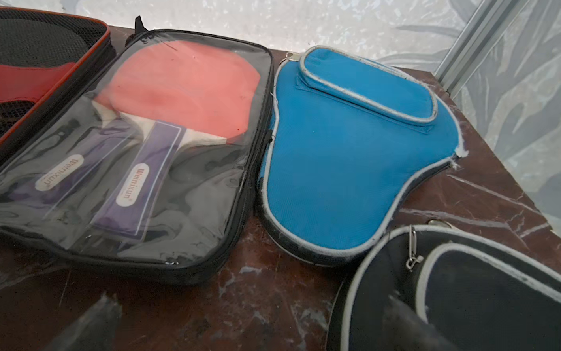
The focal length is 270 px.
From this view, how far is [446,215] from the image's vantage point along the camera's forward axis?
0.261 metres

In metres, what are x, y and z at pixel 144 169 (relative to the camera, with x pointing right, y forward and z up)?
(-0.098, 0.180, 0.004)

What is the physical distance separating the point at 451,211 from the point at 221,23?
37.0 centimetres

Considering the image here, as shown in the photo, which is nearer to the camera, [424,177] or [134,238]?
[134,238]

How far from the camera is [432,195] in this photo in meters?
0.273

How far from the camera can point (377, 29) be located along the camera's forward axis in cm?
42.2

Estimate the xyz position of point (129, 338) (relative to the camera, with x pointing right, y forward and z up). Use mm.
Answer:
(-86, 146, -86)

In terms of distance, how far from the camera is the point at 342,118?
0.846 ft

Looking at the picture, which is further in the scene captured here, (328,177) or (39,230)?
(328,177)

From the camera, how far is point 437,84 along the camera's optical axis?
422mm

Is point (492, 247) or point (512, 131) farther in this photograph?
point (512, 131)

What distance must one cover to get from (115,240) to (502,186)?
1.171ft

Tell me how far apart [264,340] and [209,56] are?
266mm

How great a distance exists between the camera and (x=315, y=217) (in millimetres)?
186

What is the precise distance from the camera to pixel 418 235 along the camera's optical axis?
0.642 feet

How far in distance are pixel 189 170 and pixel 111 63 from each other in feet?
0.516

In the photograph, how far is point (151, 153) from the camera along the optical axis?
0.192 meters
